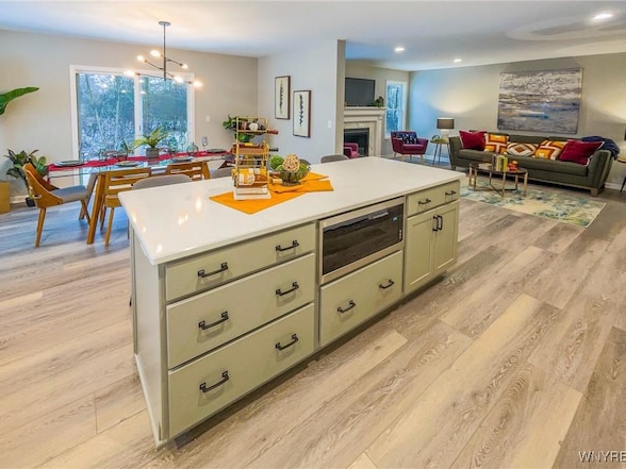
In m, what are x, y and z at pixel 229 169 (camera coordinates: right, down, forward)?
(-0.71, -0.55, 3.30)

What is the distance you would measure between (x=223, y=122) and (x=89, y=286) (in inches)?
207

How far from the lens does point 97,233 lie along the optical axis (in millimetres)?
4278

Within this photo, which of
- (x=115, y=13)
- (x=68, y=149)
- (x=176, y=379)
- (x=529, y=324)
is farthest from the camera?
(x=68, y=149)

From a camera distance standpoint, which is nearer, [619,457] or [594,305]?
[619,457]

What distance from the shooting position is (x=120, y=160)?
4377mm

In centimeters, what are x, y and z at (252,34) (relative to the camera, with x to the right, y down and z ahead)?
(-85, -281, 550)

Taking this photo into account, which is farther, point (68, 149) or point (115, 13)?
point (68, 149)

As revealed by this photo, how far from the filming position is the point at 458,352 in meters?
2.34

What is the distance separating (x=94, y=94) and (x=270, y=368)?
19.8 feet

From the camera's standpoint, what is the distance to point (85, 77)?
19.6ft

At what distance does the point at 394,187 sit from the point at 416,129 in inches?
364

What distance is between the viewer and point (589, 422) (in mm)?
1832

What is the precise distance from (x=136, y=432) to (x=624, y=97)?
29.4 ft

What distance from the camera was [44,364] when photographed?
6.91 feet

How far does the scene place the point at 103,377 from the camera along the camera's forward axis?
203cm

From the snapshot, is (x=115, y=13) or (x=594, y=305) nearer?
(x=594, y=305)

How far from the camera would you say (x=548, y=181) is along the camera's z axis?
23.9 feet

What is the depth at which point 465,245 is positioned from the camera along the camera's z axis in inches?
164

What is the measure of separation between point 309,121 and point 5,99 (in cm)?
431

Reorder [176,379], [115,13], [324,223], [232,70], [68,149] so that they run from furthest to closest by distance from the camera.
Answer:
[232,70]
[68,149]
[115,13]
[324,223]
[176,379]

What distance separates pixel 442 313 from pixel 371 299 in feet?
2.28

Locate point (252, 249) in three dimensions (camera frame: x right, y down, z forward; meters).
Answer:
(-0.26, 0.06, 1.66)
